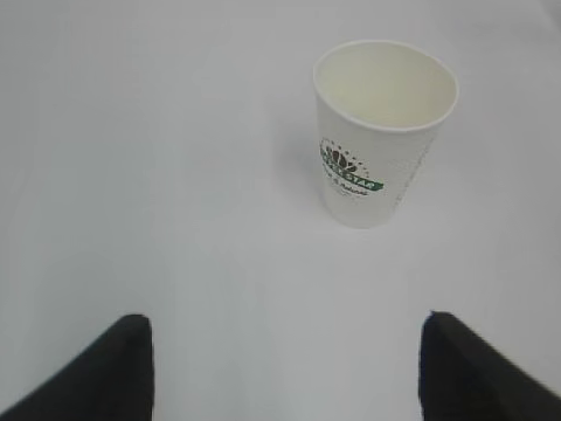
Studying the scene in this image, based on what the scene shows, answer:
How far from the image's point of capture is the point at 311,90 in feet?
1.735

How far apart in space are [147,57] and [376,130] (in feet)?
0.992

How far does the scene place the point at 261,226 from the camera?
0.435 meters

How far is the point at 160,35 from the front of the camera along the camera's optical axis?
574 millimetres

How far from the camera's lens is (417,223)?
1.442 ft

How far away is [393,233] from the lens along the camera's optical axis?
0.434 meters

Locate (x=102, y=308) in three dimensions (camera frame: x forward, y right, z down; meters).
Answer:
(0.392, -0.121, 0.066)

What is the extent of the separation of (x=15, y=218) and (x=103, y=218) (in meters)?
0.065

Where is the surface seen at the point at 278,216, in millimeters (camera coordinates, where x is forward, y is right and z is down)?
(441, -1, 5)

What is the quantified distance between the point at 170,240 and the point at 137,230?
0.087ft

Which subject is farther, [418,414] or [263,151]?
[263,151]

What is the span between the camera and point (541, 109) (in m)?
0.520

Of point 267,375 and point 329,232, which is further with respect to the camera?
point 329,232

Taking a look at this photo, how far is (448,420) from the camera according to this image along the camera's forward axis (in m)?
0.103

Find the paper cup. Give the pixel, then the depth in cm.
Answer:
(381, 137), 34.0 cm

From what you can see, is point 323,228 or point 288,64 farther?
point 288,64

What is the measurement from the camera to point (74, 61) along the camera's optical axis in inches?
21.56

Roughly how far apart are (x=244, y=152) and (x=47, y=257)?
17.4 cm
